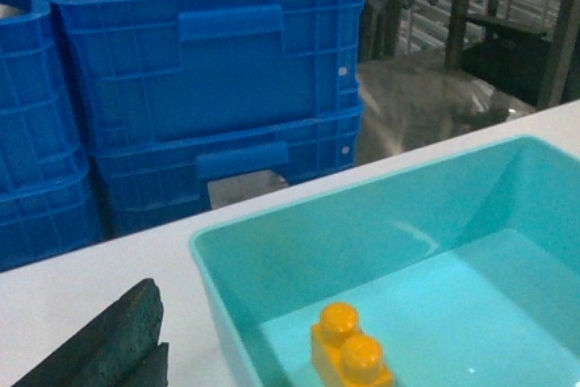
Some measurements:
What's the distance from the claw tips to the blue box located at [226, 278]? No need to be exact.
Measured at the fingertips, my distance to the blue box located at [226, 278] is 0.29 m.
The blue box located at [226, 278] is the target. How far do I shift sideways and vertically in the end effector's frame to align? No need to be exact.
The sideways and vertical offset from the gripper's axis to the blue box located at [226, 278] is 0.09 m left and 0.19 m down.
